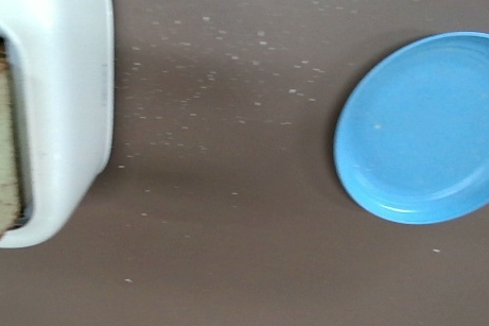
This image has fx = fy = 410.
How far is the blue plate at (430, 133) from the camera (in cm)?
42.8
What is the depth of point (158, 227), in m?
0.491
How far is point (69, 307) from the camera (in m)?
0.552
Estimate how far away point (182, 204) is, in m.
0.475
